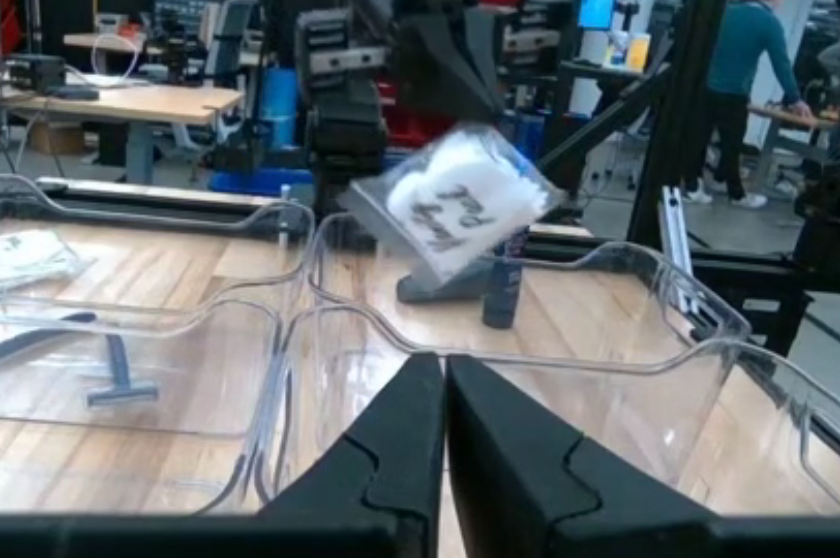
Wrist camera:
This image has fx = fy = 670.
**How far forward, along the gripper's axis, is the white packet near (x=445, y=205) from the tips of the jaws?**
It's 28.3 cm.

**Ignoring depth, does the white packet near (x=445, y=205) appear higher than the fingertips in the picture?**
Yep.

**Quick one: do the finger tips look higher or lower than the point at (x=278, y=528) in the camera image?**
The finger tips are higher in the camera image.

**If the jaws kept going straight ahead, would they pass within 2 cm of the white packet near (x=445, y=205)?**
nope

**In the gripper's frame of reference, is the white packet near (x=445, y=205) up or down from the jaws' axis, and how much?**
Move the gripper 4.0 cm down.

